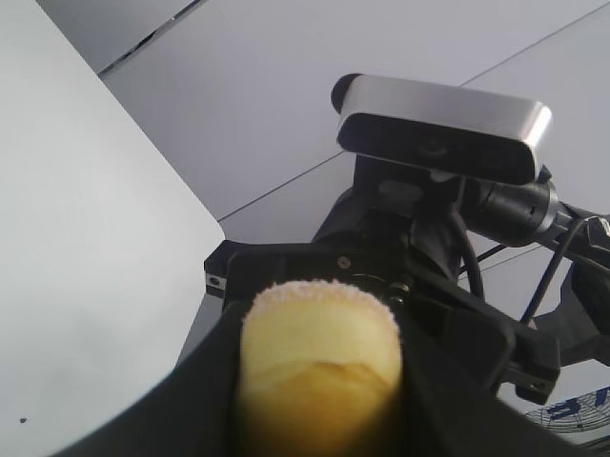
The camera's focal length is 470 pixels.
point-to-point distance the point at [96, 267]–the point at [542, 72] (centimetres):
73.1
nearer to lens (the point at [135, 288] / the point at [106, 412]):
point at [106, 412]
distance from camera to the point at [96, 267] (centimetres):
48.2
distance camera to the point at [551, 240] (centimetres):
29.8
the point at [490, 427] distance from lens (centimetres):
6.8
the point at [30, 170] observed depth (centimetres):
46.6
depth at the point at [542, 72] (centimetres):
77.9
